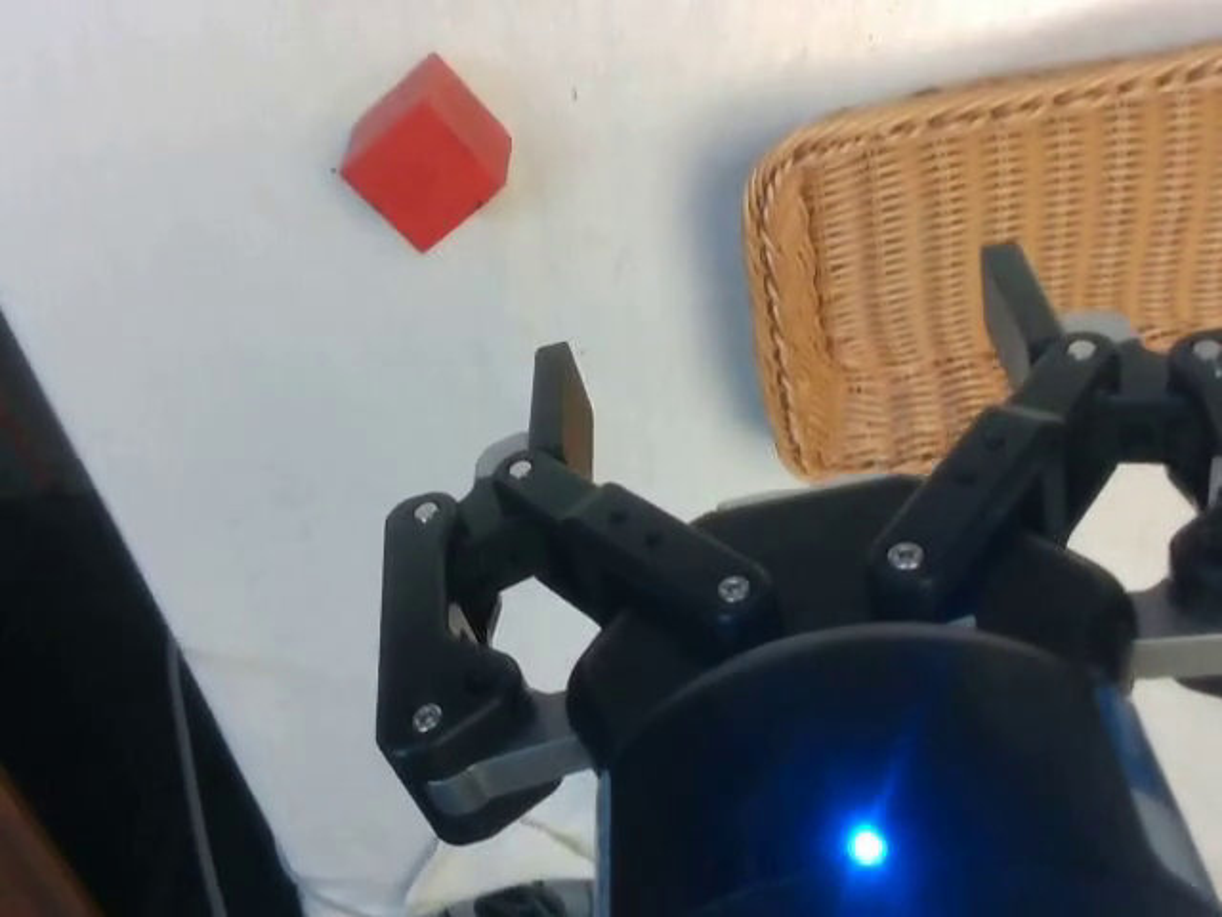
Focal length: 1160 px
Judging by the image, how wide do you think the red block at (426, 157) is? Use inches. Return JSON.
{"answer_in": 2.5}
